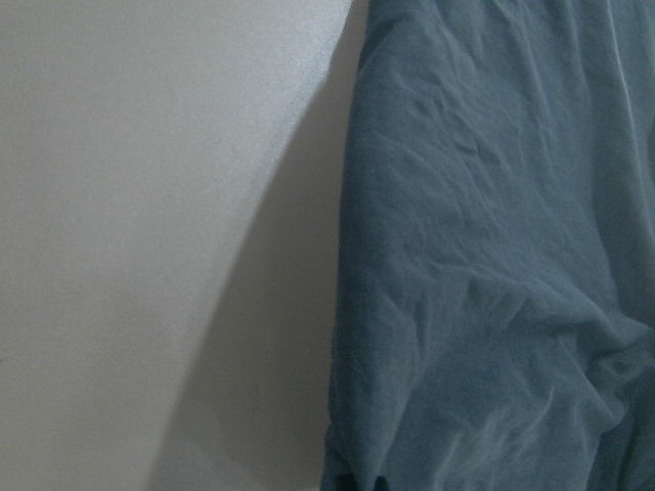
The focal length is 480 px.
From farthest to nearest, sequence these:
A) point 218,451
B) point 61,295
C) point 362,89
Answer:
1. point 362,89
2. point 218,451
3. point 61,295

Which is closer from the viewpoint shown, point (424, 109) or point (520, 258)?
point (424, 109)

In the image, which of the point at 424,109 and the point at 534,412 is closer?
the point at 424,109

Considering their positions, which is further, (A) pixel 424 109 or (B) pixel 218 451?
(A) pixel 424 109

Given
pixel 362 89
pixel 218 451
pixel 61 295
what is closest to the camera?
pixel 61 295

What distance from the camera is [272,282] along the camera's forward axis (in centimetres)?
20.2

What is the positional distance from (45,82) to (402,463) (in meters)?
0.192

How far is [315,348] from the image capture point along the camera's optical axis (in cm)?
21.1

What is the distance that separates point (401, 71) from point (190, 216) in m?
0.113

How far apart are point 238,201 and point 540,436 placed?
195 millimetres

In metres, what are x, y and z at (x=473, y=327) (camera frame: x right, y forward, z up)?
(0.068, 0.223, -0.037)

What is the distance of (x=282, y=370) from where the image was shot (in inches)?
7.92

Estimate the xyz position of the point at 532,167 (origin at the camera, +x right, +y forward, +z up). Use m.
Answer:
(0.115, 0.267, 0.046)

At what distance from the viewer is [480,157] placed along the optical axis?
24.0 cm

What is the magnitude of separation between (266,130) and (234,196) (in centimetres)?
3.4

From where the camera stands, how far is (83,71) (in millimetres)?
169

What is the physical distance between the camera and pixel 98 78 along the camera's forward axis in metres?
0.172

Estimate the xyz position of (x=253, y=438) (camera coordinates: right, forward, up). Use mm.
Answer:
(-30, 191, -76)

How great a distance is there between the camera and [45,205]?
159 mm

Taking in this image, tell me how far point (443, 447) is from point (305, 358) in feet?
0.227

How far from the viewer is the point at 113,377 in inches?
6.50

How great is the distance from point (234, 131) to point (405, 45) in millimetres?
88

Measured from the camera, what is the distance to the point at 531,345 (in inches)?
9.69
